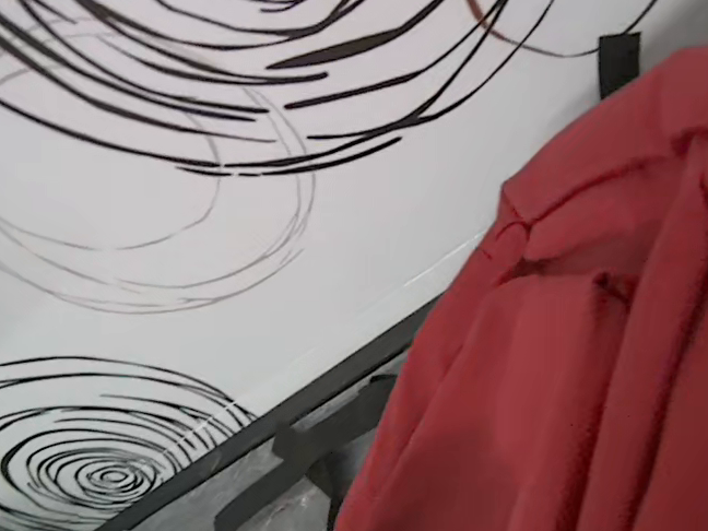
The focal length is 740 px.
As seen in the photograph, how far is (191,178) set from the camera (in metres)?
0.486

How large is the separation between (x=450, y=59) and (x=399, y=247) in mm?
140

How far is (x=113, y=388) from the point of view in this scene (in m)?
0.624

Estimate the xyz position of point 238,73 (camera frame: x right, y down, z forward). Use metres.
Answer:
(-0.054, -0.092, 0.436)

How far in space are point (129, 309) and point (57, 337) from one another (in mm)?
56

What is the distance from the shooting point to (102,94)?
1.459 feet

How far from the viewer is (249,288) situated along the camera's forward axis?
55.5 cm

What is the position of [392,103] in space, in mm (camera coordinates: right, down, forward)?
(27, -86, 448)

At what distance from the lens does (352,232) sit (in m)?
0.519

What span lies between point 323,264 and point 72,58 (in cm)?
18.5

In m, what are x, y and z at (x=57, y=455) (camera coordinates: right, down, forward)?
(-0.236, 0.153, 0.683)

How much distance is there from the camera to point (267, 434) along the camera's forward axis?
2.038 ft

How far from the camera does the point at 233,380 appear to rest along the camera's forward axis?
2.052 feet

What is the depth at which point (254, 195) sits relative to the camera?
1.627 ft

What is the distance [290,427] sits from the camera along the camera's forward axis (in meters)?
0.599

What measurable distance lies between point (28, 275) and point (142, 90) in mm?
161
